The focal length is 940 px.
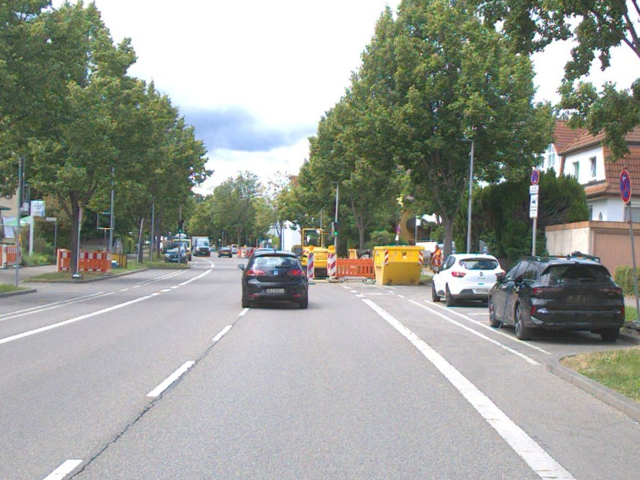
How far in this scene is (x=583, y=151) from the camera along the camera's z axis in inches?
2047

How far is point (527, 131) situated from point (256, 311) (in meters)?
20.8

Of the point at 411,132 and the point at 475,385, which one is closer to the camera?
the point at 475,385

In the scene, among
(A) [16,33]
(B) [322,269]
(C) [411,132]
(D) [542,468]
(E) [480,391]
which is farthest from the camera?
(B) [322,269]

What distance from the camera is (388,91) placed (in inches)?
1635

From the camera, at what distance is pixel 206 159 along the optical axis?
6592cm

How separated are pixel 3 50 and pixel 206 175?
38334mm

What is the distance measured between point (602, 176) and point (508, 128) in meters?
9.41

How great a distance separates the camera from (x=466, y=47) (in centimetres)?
3939

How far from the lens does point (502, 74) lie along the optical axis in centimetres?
3948

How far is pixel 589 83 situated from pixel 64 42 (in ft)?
50.5

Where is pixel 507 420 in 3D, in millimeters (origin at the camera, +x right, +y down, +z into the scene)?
(1727, 1584, 8568)

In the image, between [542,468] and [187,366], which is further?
[187,366]

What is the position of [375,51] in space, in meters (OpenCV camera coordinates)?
(2.44, -7.82, 40.81)

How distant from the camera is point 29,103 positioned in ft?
92.2

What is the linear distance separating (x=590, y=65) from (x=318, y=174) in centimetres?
5295

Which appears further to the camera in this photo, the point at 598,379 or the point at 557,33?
the point at 557,33

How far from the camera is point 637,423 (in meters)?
8.66

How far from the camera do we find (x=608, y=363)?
40.1 feet

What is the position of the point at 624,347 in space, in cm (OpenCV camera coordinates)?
(463, 156, 1410)

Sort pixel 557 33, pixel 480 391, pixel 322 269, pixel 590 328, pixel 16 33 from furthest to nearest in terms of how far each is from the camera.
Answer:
pixel 322 269
pixel 16 33
pixel 557 33
pixel 590 328
pixel 480 391

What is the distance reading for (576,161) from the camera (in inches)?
2078

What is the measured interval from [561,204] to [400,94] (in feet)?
29.6
